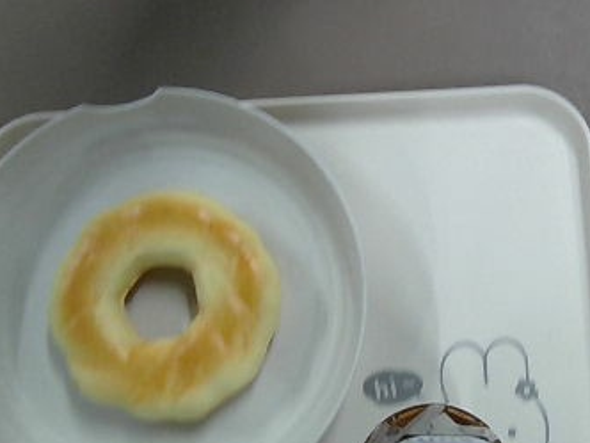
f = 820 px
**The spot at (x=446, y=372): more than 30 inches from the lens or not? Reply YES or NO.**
NO.

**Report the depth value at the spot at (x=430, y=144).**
16.1 inches.

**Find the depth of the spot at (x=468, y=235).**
15.6 inches.

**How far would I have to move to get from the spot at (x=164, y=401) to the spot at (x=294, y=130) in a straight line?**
5.8 inches.

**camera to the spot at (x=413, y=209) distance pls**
15.9 inches.

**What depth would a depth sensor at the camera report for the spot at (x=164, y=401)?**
14.8 inches.

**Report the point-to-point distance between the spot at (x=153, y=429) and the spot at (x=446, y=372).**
5.6 inches.

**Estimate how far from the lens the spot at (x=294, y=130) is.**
16.6 inches.

